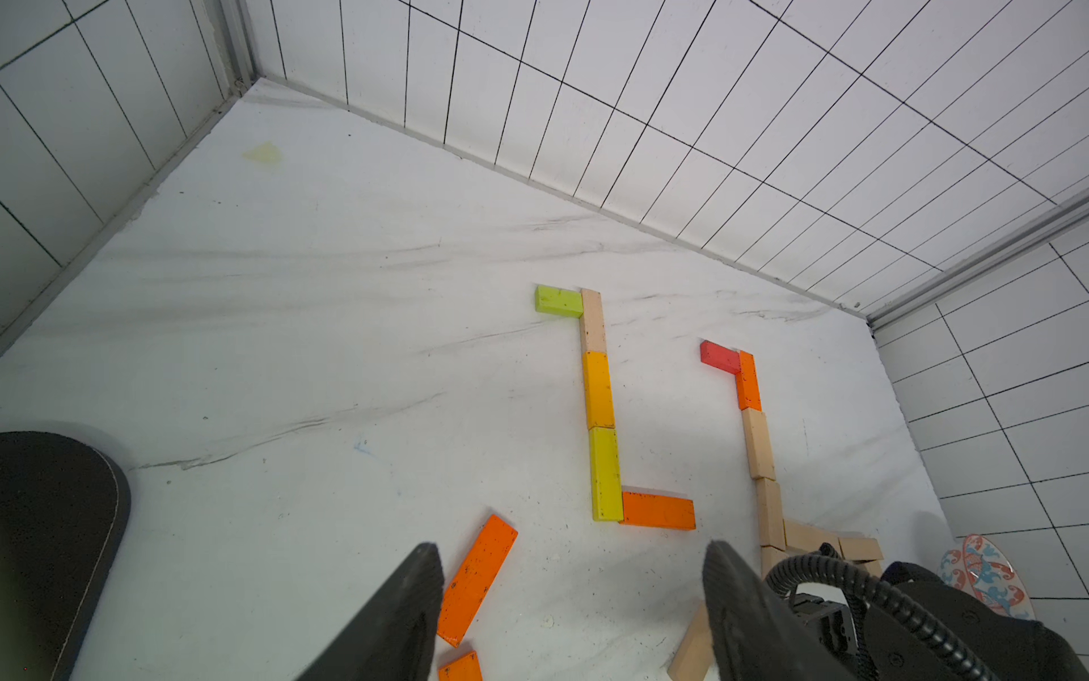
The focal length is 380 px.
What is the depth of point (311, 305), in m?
0.375
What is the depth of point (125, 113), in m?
0.371
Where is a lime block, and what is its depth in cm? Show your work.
Location: (557, 302)
Opposite edges: (535, 298), (582, 304)
Apparent size = sqrt((582 - 535)^2 + (304 - 298)^2) = 47 px
Physical size: about 6.1 cm
Depth = focal length * physical size / apparent size = 380 * 6.1 / 47 = 49.3 cm
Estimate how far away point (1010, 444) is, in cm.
61.0
